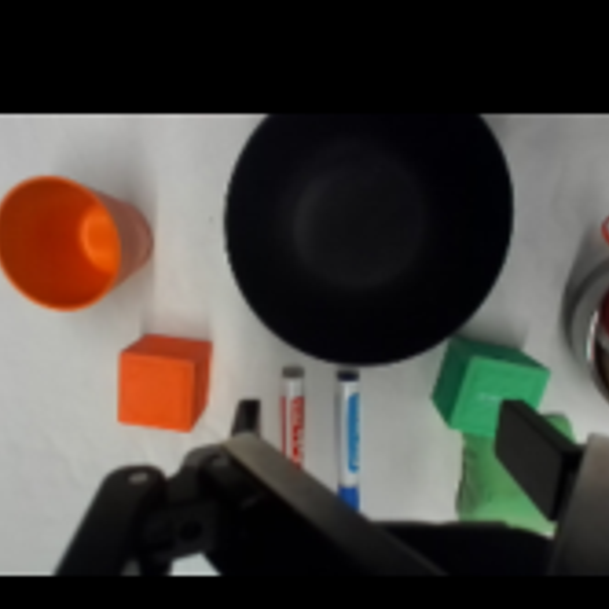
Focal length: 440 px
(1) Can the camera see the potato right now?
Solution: nope
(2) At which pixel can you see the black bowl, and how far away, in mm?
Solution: (x=368, y=232), 331 mm
